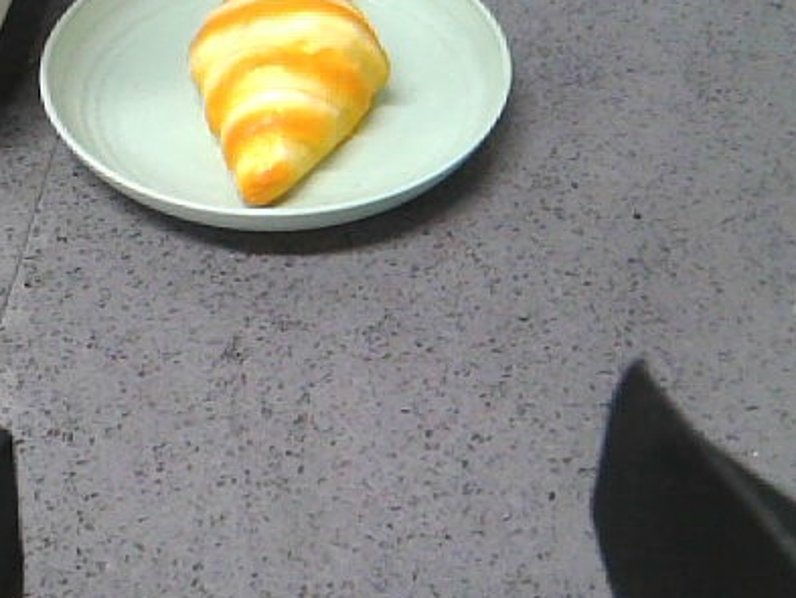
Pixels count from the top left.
Can you tell me if the bread is right or left of the plate at pixel (118, 92) in this shot?
Right.
Would 200 millimeters of travel straight ahead put the fingertips further forward than the plate at pixel (118, 92)?
Nope.
